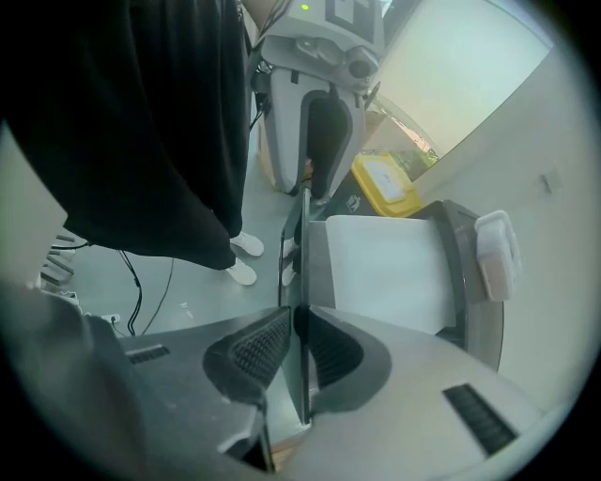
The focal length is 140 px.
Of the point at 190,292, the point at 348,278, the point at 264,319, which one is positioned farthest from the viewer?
the point at 190,292

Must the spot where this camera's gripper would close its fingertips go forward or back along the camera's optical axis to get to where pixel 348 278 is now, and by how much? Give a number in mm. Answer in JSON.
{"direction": "forward", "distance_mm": 28}

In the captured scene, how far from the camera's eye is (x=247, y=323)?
0.068 m

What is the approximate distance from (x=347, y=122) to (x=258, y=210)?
94.8 centimetres

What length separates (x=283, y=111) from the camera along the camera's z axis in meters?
0.080

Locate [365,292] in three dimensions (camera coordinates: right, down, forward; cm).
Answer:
(6.7, 5.5, 13.2)

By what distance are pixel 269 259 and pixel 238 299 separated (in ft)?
1.006

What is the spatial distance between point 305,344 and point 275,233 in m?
0.891

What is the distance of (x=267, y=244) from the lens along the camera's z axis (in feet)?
3.013

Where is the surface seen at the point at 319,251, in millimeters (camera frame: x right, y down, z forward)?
(20, 13, 143)

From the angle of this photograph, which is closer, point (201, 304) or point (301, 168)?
point (301, 168)

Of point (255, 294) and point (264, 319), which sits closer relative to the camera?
point (264, 319)

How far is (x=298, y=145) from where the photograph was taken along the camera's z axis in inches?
3.72

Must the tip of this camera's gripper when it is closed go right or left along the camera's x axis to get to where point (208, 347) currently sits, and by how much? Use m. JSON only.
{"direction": "left", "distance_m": 0.030}

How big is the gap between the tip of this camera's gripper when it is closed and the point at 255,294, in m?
0.790

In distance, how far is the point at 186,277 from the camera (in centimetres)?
70.2

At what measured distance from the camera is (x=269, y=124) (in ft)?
0.279

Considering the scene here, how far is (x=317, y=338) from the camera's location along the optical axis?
0.085 m

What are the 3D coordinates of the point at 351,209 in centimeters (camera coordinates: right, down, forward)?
(29.8, -16.6, 78.7)

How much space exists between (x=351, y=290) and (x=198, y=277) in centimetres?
90.9

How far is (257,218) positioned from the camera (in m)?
0.963

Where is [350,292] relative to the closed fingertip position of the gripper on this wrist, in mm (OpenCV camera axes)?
(57, 1, 25)

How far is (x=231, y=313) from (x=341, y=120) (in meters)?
0.933

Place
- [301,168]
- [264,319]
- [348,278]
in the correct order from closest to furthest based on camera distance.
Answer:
[264,319]
[301,168]
[348,278]

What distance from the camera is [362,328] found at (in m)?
0.065

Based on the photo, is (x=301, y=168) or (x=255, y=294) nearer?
(x=301, y=168)

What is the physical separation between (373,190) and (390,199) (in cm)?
8.6
